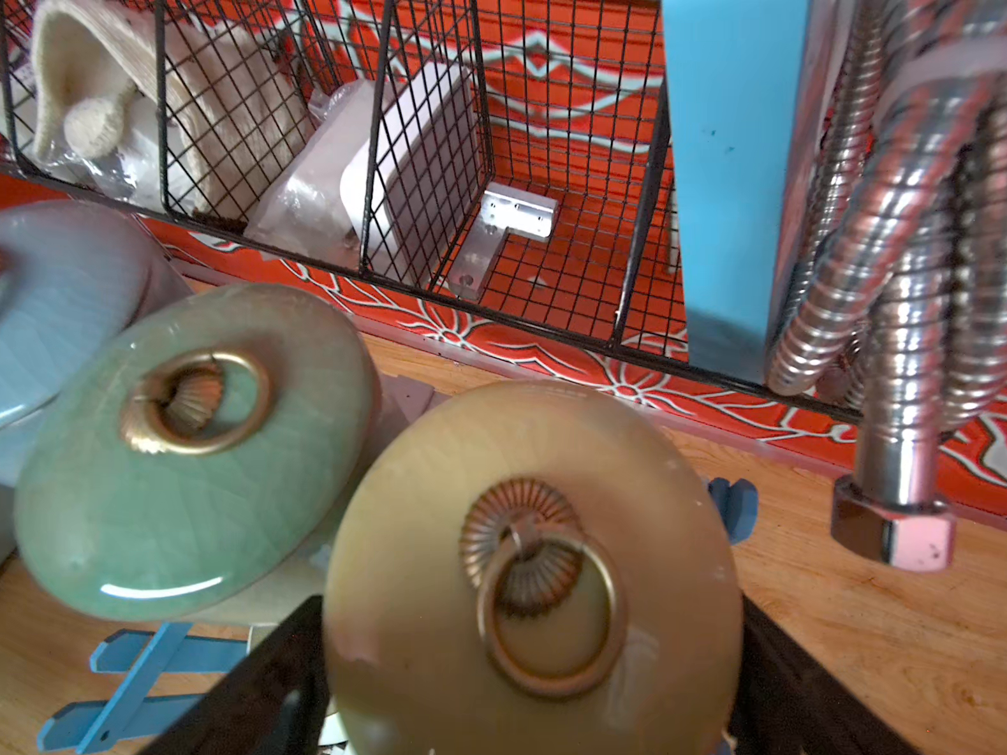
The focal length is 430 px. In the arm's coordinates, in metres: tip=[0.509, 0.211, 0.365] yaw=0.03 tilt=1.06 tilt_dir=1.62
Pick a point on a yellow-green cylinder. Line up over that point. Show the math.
Yellow-green cylinder: at (428, 530)
Going straight down, the gripper lands at: (526, 617)
Gap right in the image ≈ -0.016 m
Gap up in the image ≈ 0.009 m
Image right, in the arm's axes = (cos(yaw), sin(yaw)) = (cos(0.03), sin(0.03)) = (1.000, 0.030)
Image up, in the arm's axes = (-sin(yaw), cos(yaw)) = (-0.030, 1.000)
Move = gap right · image right + gap up · image up = -0.016 · (1.000, 0.030) + 0.009 · (-0.030, 1.000) = (-0.016, 0.009) m
Target = tip + move = (0.509, 0.211) + (-0.016, 0.009) = (0.493, 0.220) m
Length of the move = √((-0.016)² + 0.009²) = 0.018 m
Already lined up (within 0.02 m)? 0.018 < 0.02, so yes
